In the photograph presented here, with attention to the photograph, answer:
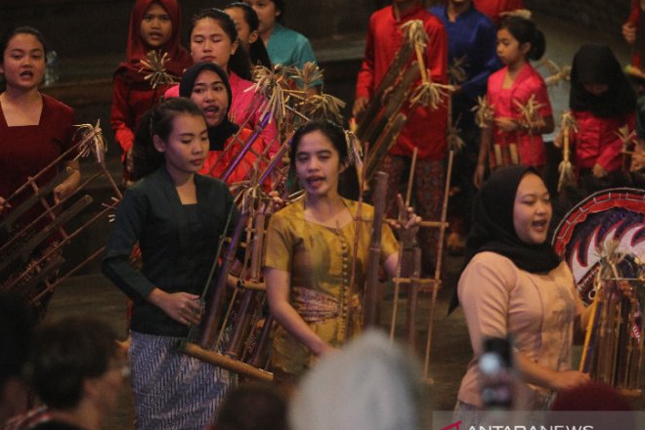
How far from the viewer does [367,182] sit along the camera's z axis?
1191 centimetres

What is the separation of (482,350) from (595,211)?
4237mm

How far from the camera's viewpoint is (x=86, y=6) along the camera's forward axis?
1678 centimetres

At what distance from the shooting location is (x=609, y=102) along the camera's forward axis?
13.7 metres

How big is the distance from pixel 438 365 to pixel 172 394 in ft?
11.1

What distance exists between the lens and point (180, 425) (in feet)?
28.9

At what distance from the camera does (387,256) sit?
8.43m

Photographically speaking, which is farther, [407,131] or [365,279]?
[407,131]

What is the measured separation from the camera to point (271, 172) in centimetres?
924

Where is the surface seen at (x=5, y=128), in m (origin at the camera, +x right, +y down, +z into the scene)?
(-1.23, -0.34, 10.47)

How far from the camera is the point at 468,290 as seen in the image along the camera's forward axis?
7525mm

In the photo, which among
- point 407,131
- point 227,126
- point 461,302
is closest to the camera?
point 461,302

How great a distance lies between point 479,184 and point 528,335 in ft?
22.4

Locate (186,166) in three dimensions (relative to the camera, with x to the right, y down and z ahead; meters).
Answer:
(-0.44, -0.15, 8.63)

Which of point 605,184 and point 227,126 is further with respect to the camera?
point 605,184

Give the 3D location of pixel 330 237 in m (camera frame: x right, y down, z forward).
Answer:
(0.03, 0.07, 8.43)

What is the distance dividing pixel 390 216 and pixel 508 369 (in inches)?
319

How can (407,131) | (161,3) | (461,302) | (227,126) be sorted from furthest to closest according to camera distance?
(407,131)
(161,3)
(227,126)
(461,302)

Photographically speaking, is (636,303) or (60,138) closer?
(636,303)

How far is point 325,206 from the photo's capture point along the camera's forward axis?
8.50 meters

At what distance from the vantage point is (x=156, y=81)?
11354 millimetres

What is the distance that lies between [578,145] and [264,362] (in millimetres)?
5182

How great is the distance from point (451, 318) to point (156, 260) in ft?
15.7
